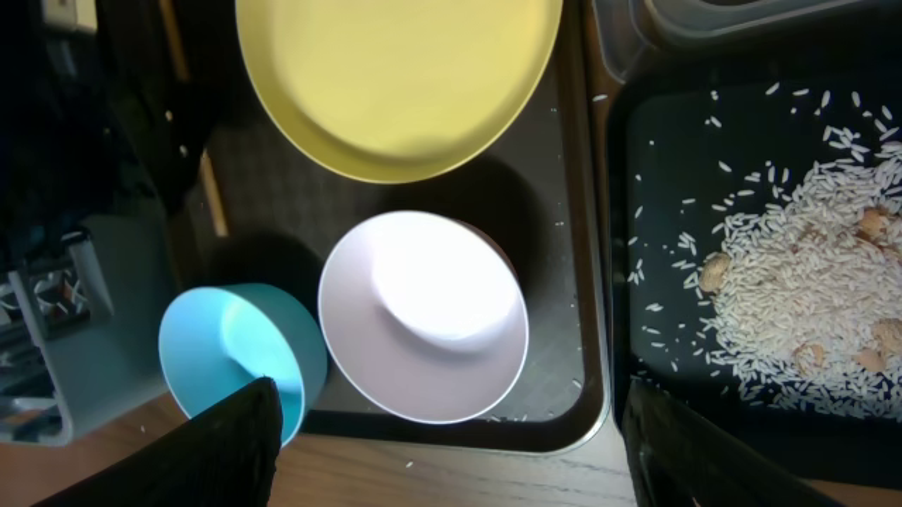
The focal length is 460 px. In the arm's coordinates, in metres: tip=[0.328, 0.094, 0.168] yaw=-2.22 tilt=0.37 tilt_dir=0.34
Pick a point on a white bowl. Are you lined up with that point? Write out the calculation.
White bowl: at (424, 317)
Going straight down, the gripper lands at: (545, 247)
Error right in the picture ≈ -0.073 m
Error up in the picture ≈ -0.051 m
Picture right, in the arm's axes = (cos(yaw), sin(yaw)) = (cos(-2.22), sin(-2.22)) = (-0.605, -0.797)
Picture up, in the arm's axes = (-sin(yaw), cos(yaw)) = (0.797, -0.605)
Move = error right × picture right + error up × picture up = -0.073 × (-0.605, -0.797) + (-0.051) × (0.797, -0.605) = (0.004, 0.089) m
New position = tip + move = (0.328, 0.094) + (0.004, 0.089) = (0.332, 0.183) m
Length of the move = √(0.004² + 0.089²) = 0.089 m
Lined up (within 0.02 m)? 0.089 ≥ 0.02, so no
